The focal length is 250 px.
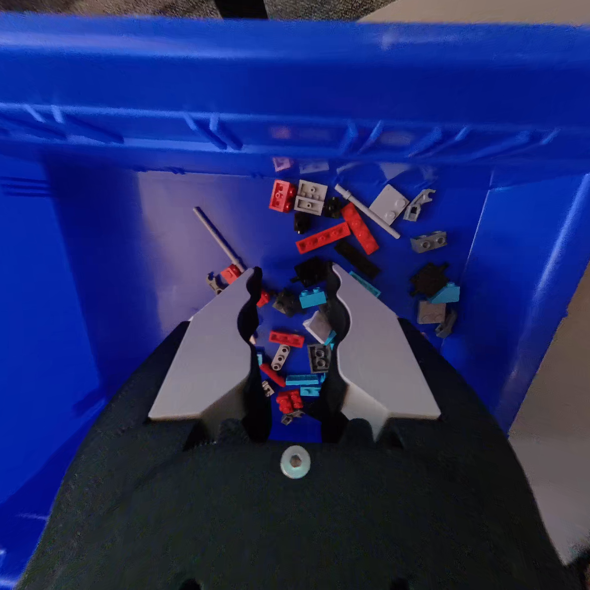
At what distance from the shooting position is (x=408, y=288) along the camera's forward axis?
16.0 centimetres

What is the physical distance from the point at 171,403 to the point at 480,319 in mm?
156

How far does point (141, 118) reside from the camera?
74 mm

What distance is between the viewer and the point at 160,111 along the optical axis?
0.227ft

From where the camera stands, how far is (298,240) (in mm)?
154

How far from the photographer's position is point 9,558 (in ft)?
0.420

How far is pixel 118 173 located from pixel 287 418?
205mm

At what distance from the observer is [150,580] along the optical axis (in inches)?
1.47

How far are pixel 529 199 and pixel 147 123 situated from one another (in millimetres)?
160

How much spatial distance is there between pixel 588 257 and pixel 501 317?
0.039 metres

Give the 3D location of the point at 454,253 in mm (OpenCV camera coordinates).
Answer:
(97, -25, 150)

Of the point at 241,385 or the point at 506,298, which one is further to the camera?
the point at 506,298

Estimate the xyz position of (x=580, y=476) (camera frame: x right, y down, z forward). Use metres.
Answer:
(0.242, 0.154, 0.210)

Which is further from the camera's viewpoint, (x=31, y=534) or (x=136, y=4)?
(x=136, y=4)

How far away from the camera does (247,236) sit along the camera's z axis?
15.5 centimetres

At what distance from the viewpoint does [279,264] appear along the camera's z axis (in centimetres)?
16.0

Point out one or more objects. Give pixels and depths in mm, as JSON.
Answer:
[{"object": "blue bin", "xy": [287, 80], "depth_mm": 52}, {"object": "grey rod", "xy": [218, 239], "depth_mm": 153}, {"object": "teal brick", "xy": [312, 298], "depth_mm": 157}]

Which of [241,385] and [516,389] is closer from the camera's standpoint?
[241,385]
